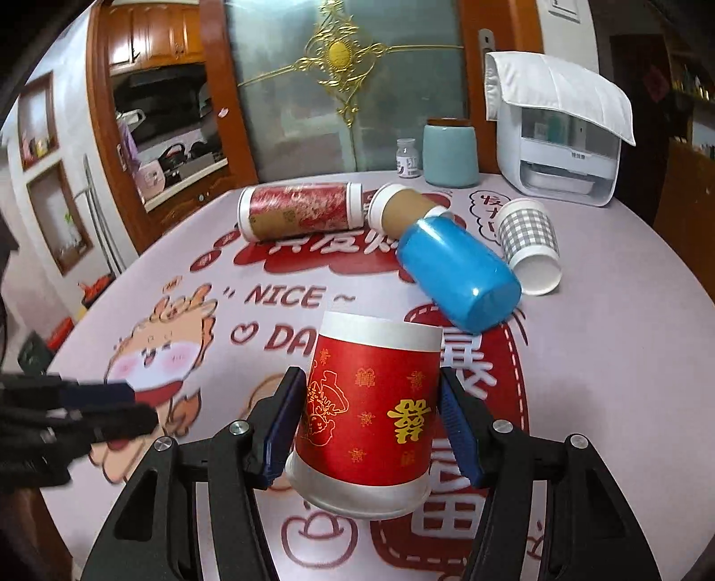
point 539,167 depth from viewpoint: 15.2 inches
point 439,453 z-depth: 5.8 inches
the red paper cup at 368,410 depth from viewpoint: 3.6 inches
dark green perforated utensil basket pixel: No dark green perforated utensil basket in this image
